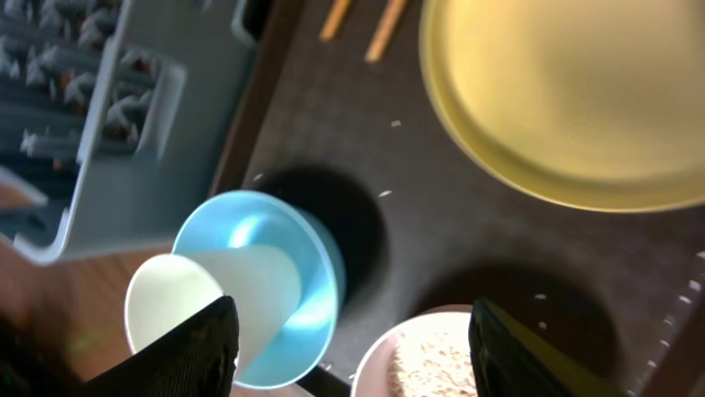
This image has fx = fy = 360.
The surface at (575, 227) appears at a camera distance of 19.4cm.
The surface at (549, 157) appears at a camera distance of 19.4cm.
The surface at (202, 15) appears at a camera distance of 20.5cm.
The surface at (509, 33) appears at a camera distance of 19.8cm.
